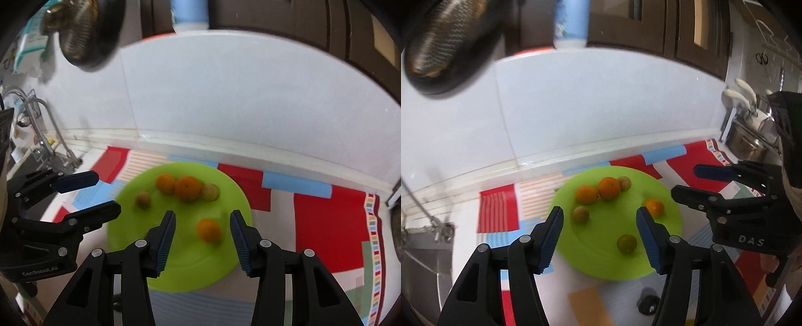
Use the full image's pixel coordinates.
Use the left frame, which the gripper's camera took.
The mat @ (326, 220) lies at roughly 19.9cm from the camera.
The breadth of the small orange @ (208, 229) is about 3.5cm.
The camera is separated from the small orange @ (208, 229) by 18.4cm.
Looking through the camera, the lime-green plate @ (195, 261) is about 17.5cm away.
